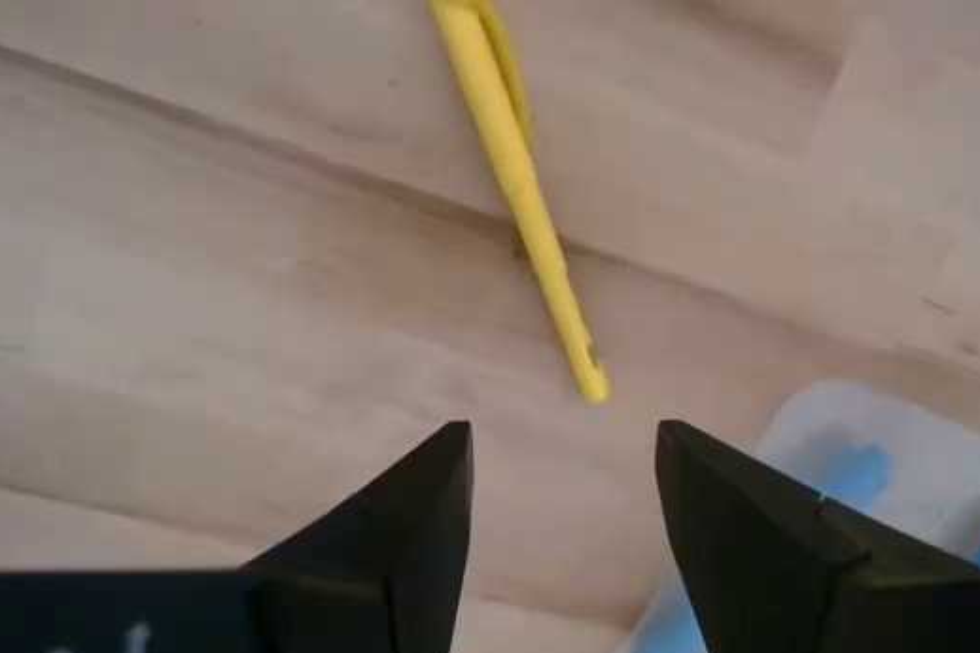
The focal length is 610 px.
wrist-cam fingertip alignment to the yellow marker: 1 inch left / 3 inches up
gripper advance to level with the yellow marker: 4 inches
